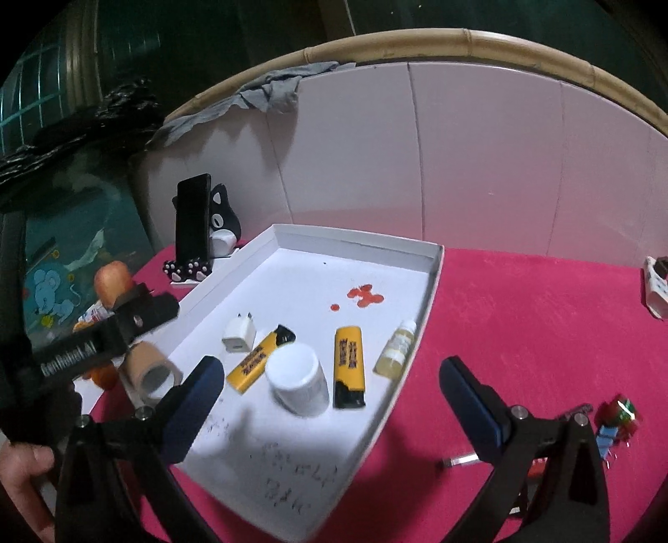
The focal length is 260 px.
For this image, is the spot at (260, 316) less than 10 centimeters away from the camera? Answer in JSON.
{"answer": false}
